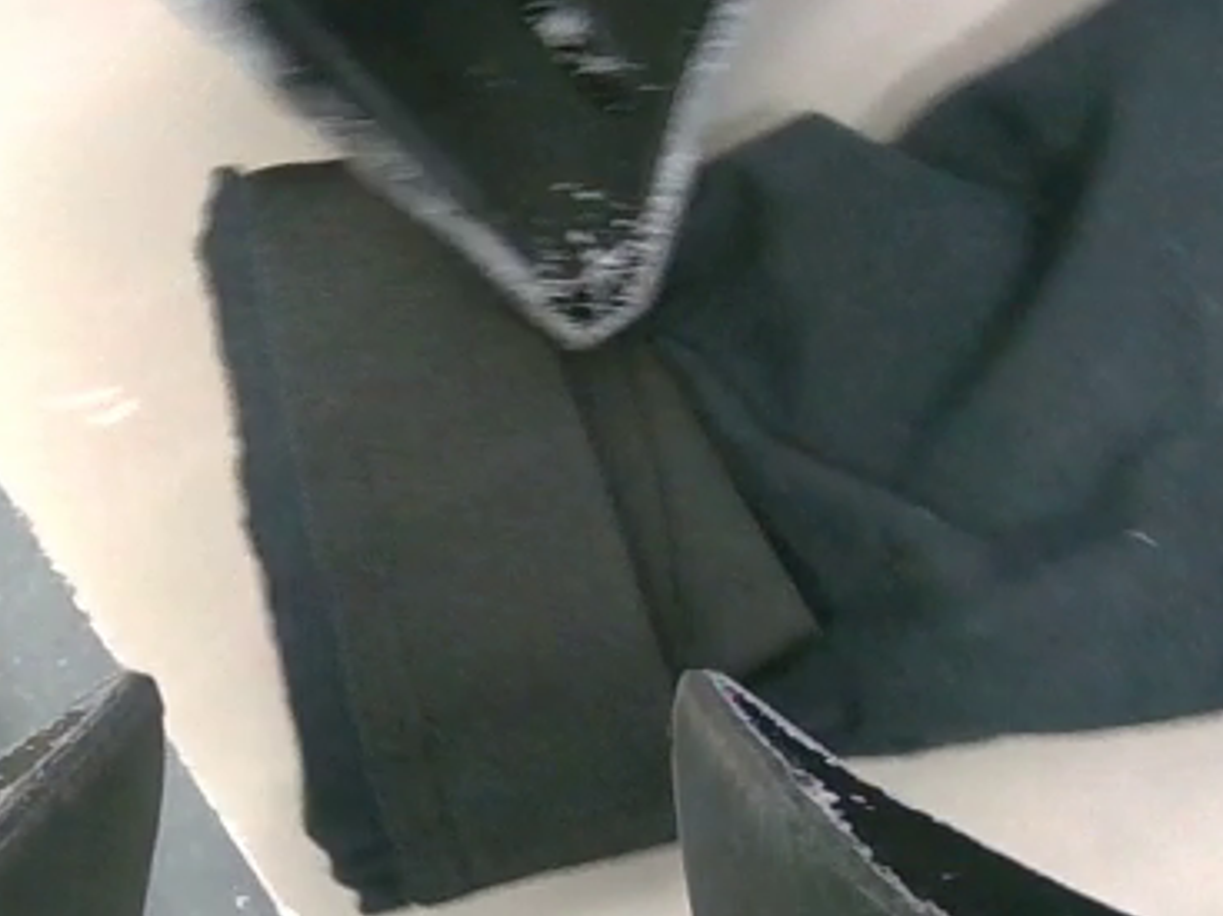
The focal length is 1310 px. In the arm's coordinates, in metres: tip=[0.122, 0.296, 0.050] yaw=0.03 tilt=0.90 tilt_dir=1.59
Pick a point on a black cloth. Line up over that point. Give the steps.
Black cloth: pixel (1098, 384)
Going straight down, the gripper lands at: (417, 681)
Gap right in the picture ~ 0.092 m
Gap up in the picture ~ 0.041 m
Picture right, in the arm's axes = (cos(yaw), sin(yaw)) = (cos(0.03), sin(0.03)) = (1.000, 0.030)
Picture up, in the arm's axes = (-sin(yaw), cos(yaw)) = (-0.030, 1.000)
Move = gap right * picture right + gap up * picture up = 0.092 * (1.000, 0.030) + 0.041 * (-0.030, 1.000) = (0.091, 0.044) m
Goal = tip + move = (0.122, 0.296) + (0.091, 0.044) = (0.213, 0.340) m
Distance to move = sqrt(0.091**2 + 0.044**2) = 0.101 m
Lined up already (within 0.02 m)? 0.101 >= 0.02, so no
